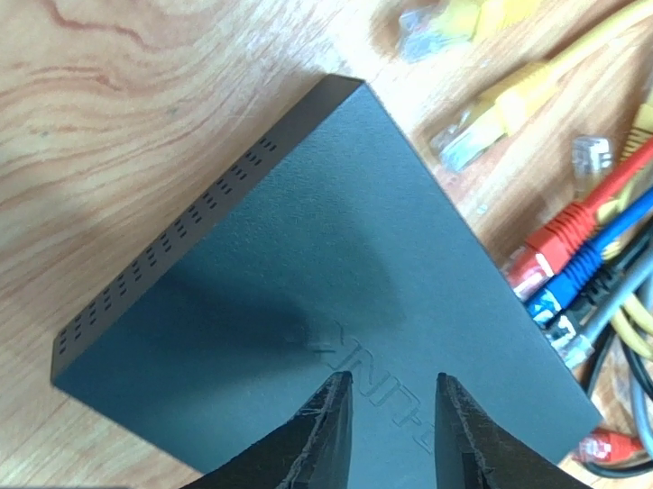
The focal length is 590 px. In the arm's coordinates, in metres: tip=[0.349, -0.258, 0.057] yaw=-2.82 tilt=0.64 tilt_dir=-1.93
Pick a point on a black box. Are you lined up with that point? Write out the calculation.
Black box: at (337, 276)
Going straight down, the gripper lands at: (363, 359)
Gap right in the image ≈ -0.008 m
Gap up in the image ≈ 0.027 m
Image right, in the arm's axes = (cos(yaw), sin(yaw)) = (cos(-2.82), sin(-2.82)) = (-0.949, -0.316)
Image up, in the arm's axes = (-sin(yaw), cos(yaw)) = (0.316, -0.949)
Move = gap right * image right + gap up * image up = -0.008 * (-0.949, -0.316) + 0.027 * (0.316, -0.949) = (0.016, -0.023) m
New position = tip + move = (0.349, -0.258) + (0.016, -0.023) = (0.365, -0.281) m
Length of the move = sqrt(0.016^2 + (-0.023)^2) = 0.028 m
Lined up (within 0.02 m)? 0.028 >= 0.02, so no
